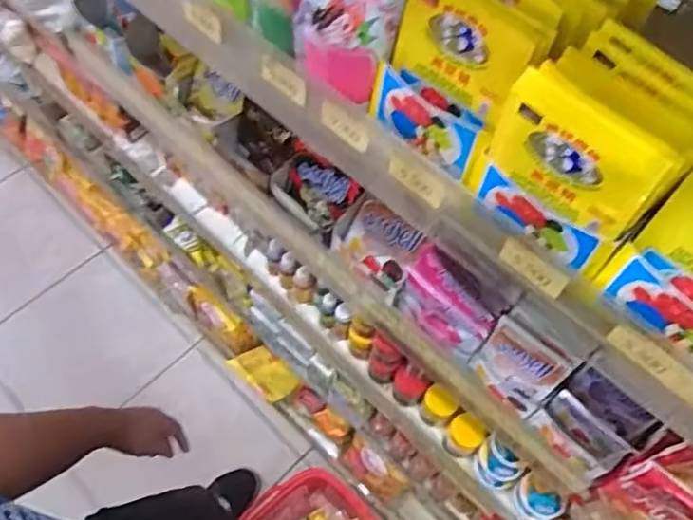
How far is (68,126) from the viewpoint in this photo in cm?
142.2

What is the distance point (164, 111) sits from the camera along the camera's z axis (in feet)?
2.877

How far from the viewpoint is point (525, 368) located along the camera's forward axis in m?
0.616

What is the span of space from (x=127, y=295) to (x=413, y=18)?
5.217ft

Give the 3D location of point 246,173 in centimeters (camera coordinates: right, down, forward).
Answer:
(-12.2, -10.5, 76.7)

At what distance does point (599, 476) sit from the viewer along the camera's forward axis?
0.609m

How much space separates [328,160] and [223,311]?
29.41 inches

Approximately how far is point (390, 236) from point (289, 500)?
0.858m

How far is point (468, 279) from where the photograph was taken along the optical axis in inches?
24.45

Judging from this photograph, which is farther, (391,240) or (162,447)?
(162,447)

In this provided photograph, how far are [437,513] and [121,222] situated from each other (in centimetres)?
102.4

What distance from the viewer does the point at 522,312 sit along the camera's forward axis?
0.627 metres

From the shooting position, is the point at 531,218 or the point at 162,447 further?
the point at 162,447

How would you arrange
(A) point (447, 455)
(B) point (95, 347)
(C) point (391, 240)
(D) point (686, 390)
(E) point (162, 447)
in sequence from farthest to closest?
(B) point (95, 347) > (A) point (447, 455) > (E) point (162, 447) > (C) point (391, 240) > (D) point (686, 390)

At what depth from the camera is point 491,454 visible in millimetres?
808

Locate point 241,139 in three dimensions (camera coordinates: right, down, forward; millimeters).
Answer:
(-134, -153, 806)

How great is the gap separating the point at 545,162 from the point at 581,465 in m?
0.360

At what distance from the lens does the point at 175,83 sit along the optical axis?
825 millimetres

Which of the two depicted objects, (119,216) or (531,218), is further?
(119,216)

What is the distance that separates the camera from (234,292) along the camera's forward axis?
1210 mm

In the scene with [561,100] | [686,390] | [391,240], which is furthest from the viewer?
[391,240]

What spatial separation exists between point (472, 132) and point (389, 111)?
0.077 m

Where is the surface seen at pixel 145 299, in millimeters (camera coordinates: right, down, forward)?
(-585, 115, 1843)
